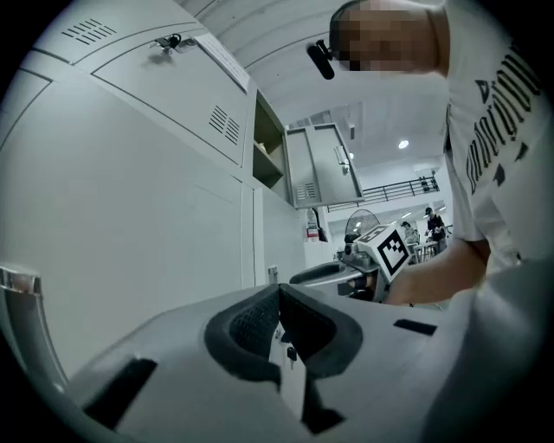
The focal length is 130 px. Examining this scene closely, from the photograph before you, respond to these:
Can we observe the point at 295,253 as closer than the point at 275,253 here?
No

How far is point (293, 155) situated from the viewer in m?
0.539

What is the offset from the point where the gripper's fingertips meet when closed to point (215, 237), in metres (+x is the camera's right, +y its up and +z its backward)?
(-0.085, 0.030, -0.042)

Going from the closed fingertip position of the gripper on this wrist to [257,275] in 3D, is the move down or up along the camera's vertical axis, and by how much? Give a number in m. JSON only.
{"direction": "down", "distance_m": 0.042}

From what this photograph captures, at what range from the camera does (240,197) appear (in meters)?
0.207

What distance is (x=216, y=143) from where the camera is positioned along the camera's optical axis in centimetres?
17.6

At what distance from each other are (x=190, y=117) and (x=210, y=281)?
0.717 ft

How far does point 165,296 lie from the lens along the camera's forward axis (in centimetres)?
8.6

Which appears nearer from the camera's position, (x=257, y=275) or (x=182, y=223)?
(x=182, y=223)

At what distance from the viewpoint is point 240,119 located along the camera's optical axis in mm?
241

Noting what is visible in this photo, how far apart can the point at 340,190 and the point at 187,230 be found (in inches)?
18.72

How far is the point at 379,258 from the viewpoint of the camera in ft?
0.513

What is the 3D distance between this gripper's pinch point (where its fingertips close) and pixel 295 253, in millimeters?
272

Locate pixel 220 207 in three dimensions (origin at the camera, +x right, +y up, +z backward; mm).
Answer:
(-77, 16, -168)

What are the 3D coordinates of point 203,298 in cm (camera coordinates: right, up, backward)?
(-7.9, -8.6, -11.7)

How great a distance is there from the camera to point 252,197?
23.8 cm

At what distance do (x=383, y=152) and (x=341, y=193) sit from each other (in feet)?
21.213

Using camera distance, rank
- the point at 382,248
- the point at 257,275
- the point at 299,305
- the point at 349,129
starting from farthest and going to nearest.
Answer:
the point at 349,129, the point at 257,275, the point at 382,248, the point at 299,305

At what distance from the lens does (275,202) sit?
322mm

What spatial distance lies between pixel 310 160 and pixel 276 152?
203 millimetres

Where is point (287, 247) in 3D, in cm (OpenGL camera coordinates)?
(2.7, -7.2, -33.1)

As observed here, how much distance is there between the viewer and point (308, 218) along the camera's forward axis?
28.75 inches

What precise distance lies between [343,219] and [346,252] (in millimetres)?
6185

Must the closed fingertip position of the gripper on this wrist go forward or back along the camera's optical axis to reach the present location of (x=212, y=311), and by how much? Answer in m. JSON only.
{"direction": "back", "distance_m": 0.051}

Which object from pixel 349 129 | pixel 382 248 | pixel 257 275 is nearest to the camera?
pixel 382 248

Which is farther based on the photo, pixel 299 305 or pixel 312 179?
pixel 312 179

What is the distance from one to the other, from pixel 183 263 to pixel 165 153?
0.387 feet
